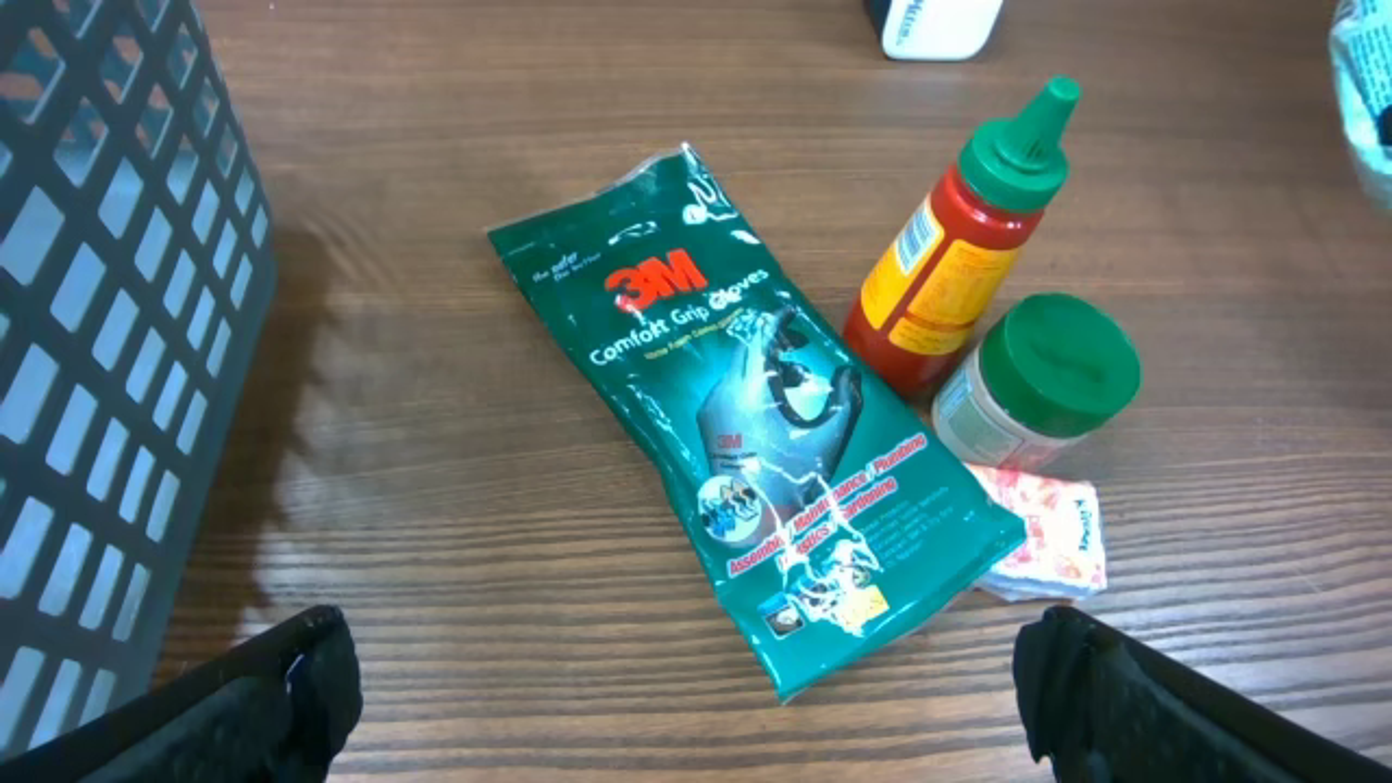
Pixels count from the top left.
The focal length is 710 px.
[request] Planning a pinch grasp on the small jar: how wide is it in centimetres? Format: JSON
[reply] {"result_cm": 6.0}
